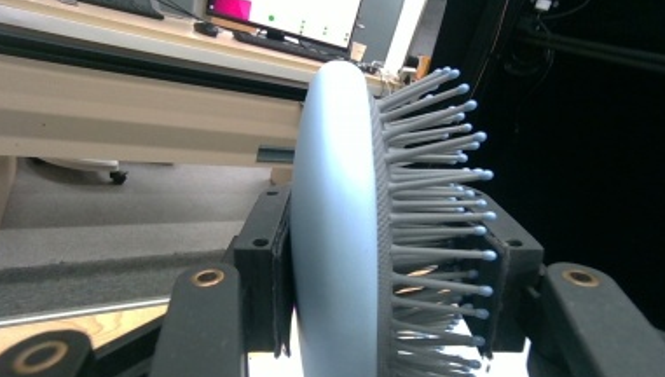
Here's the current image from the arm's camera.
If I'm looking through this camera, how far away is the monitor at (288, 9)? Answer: about 60.4 inches
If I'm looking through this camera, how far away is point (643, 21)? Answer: about 39.6 inches
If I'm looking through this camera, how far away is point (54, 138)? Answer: about 43.2 inches
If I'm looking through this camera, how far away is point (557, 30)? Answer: about 47.0 inches
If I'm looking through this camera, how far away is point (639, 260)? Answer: about 40.5 inches
